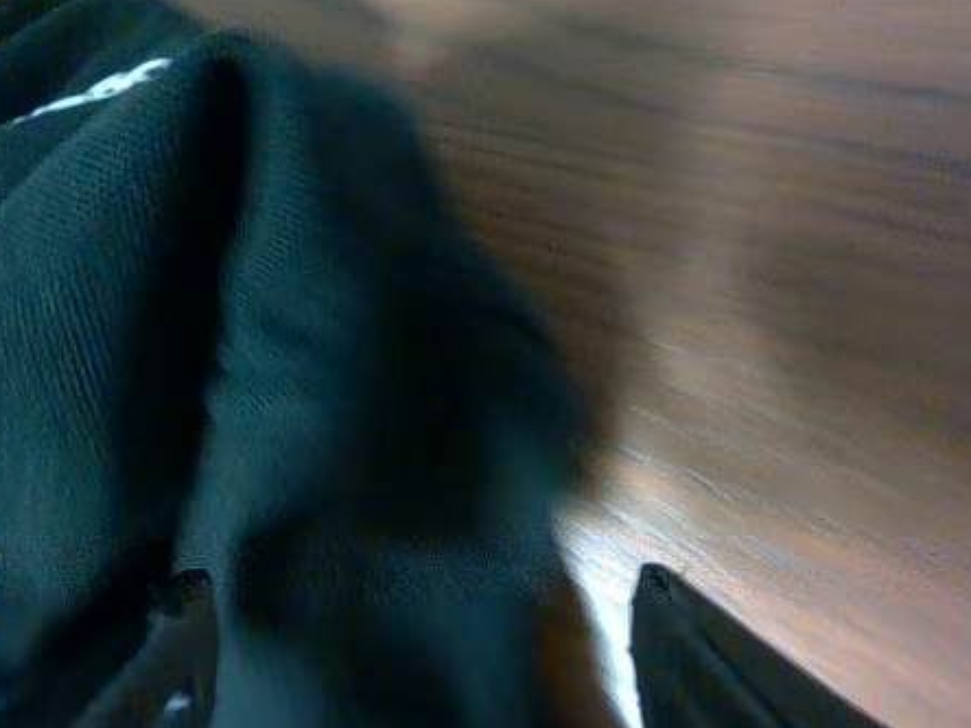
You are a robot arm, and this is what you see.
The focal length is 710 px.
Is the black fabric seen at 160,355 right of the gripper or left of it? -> left
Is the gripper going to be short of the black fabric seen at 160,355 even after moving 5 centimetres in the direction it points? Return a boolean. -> true
